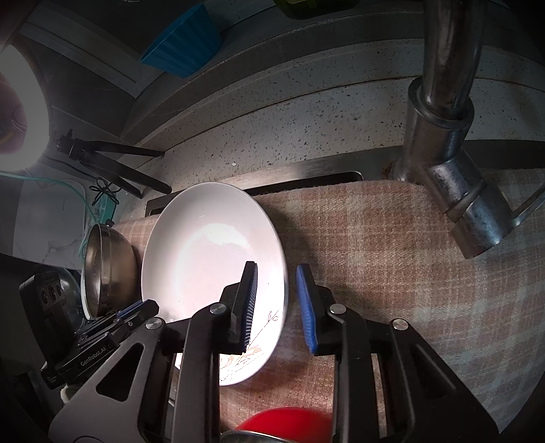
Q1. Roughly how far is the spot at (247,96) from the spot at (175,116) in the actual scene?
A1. 12.3 centimetres.

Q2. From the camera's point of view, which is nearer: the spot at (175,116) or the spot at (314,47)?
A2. The spot at (314,47).

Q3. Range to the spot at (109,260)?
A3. 19.0 centimetres.

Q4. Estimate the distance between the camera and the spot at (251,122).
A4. 25.5 centimetres.

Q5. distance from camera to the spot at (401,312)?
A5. 10.9 centimetres.

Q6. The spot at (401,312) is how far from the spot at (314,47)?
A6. 24.6 centimetres.

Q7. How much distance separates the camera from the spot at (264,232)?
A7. 15.0 centimetres.

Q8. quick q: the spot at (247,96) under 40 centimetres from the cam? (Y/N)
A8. Y.

